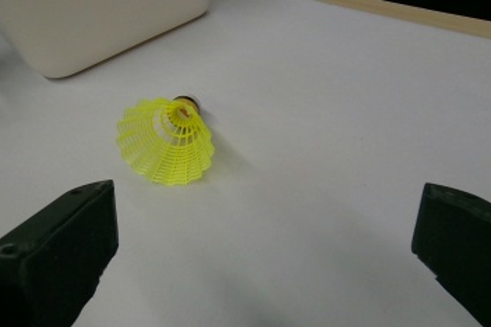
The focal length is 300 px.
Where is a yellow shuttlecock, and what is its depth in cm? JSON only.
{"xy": [165, 145], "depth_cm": 23.2}
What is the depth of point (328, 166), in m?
0.210
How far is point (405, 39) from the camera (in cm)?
31.9
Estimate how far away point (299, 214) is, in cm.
18.7
